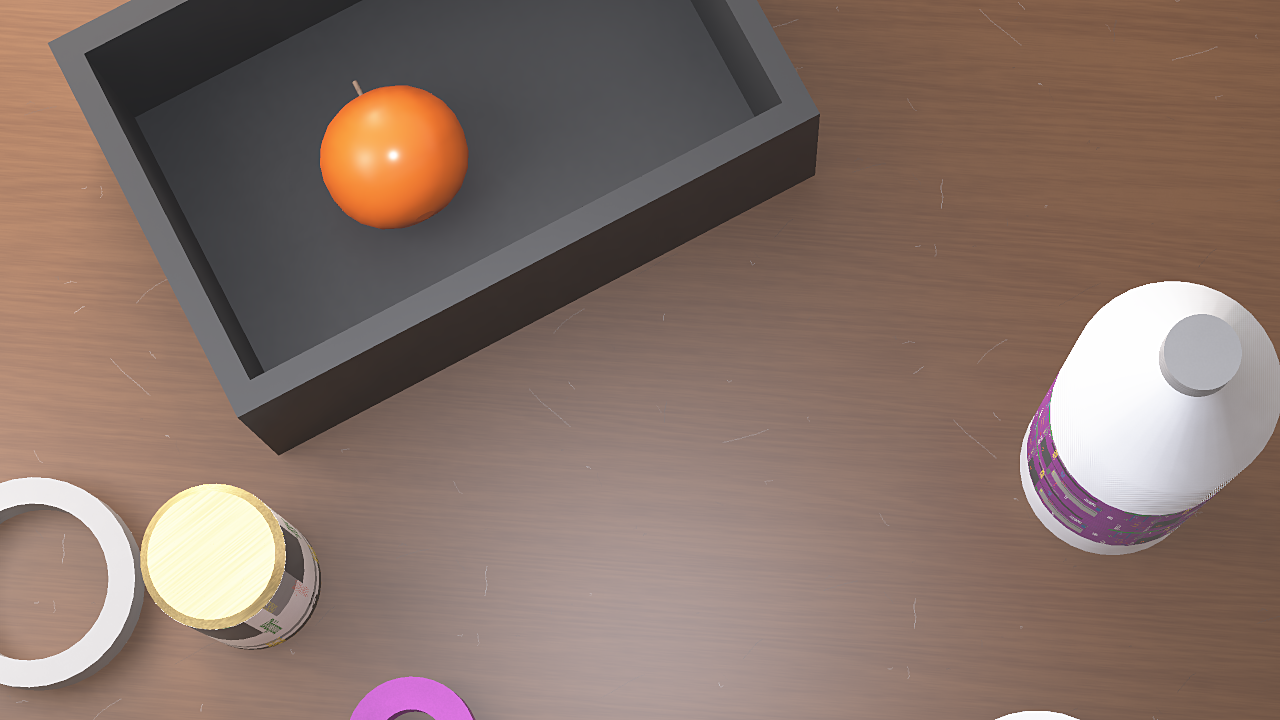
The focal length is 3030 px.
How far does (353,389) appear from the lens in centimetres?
143.9

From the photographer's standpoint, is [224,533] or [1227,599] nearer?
[224,533]

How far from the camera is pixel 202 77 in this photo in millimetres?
1517

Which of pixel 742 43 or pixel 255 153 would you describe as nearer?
pixel 742 43

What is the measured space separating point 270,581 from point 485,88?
0.298 metres

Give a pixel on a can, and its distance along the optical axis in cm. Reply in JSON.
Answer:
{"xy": [230, 567], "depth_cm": 136.0}

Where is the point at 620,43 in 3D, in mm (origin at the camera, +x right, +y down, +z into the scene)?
(-10, -159, 1519)

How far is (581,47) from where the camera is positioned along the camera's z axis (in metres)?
1.520

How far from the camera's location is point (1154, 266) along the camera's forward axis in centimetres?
149.2

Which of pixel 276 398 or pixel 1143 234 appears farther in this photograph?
pixel 1143 234

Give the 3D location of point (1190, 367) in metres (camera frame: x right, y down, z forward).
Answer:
(0.213, 0.003, 1.169)

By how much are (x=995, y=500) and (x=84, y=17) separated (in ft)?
1.703

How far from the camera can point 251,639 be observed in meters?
1.423

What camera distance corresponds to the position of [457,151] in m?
1.460

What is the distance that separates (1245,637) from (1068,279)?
0.194 meters

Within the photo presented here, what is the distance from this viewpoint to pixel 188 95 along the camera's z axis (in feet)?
4.997

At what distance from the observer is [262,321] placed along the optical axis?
4.926 feet
